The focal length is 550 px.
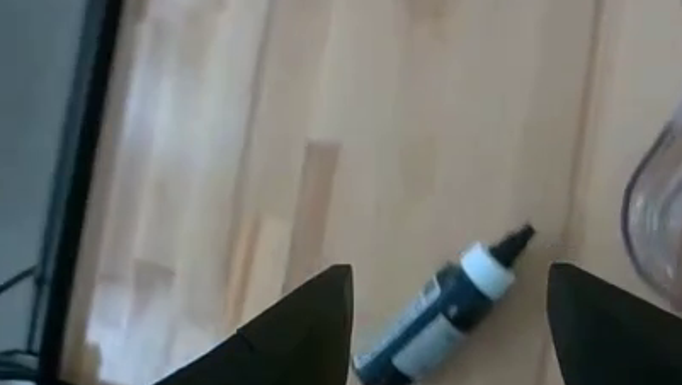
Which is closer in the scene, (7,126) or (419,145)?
(419,145)

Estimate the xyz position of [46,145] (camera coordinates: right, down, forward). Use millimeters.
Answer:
(-928, -150, 1857)

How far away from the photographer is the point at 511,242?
26.9cm

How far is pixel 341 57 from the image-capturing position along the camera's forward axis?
350 mm

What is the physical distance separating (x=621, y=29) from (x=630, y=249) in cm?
11.4

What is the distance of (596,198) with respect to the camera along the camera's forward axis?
27.1cm

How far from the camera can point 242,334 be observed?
7.5cm

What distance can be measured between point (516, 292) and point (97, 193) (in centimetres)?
32.1

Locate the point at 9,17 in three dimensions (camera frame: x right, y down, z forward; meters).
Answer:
(-1.126, -0.598, 2.002)

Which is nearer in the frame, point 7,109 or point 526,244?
point 526,244

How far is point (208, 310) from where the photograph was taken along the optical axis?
0.380 meters

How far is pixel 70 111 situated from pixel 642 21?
1.317ft

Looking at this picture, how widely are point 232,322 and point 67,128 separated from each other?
8.04 inches

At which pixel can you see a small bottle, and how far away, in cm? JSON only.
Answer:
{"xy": [443, 317], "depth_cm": 27.1}

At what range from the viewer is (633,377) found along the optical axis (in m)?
0.071

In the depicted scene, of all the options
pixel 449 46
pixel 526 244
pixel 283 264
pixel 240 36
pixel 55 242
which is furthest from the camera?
pixel 55 242

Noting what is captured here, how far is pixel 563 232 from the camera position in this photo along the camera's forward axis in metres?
0.277

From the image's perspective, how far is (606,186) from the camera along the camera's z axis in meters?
0.269
